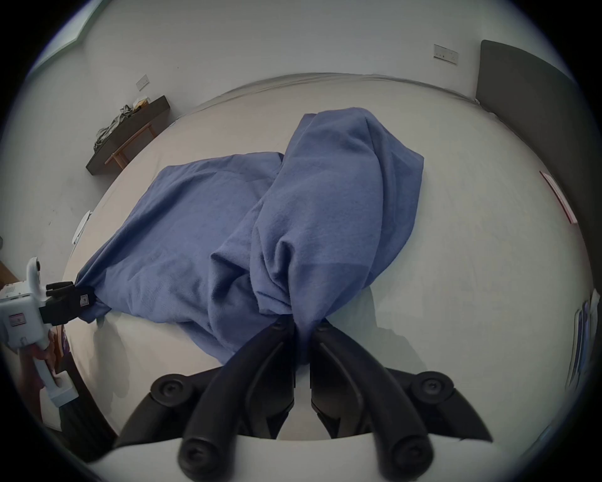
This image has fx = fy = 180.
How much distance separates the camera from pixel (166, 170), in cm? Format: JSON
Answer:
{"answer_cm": 30.1}
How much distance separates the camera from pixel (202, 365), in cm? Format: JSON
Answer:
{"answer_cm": 11.9}
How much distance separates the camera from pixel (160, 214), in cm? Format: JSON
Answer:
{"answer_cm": 22.1}
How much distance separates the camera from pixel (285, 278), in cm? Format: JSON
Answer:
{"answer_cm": 10.4}
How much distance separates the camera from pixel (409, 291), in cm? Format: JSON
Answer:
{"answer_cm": 11.9}
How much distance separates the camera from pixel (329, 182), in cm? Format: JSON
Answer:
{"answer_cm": 10.9}
